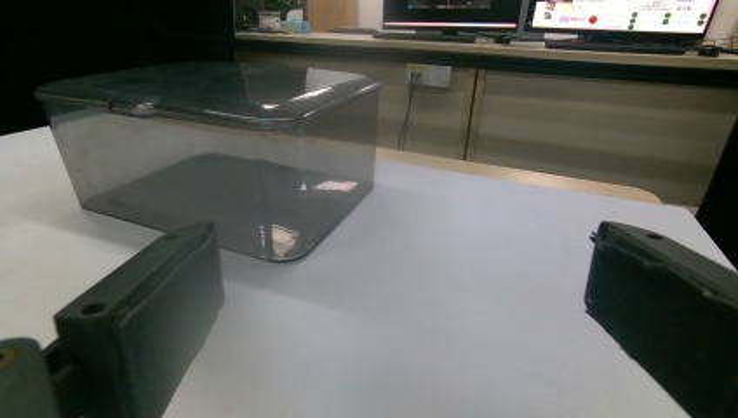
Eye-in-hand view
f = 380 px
Q1. Need depth of point <442, 274> from the camera. Use inches. No need to be exact. Say it as you would aloud.
A1. ten inches

Q2. How far would I have to move to get from point <653, 242> to point <164, 124> in a straight line? Use inches. No need to be exact. Say it as you would aloud.
A2. ten inches

Q3. Check whether point <516, 96> lies at a greater depth than point <455, 216>. Yes or no?
A3. yes

Q4. Relative to the camera, is point <653, 242> nearer than point <60, 108>? Yes or no?
A4. yes

Q5. Depth to point <446, 371>, please. Use inches. No need to be exact. Say it as you would aloud.
A5. seven inches

Q6. Please verify whether the lens is less than 20 inches from point <164, 124>. Yes or no?
A6. yes

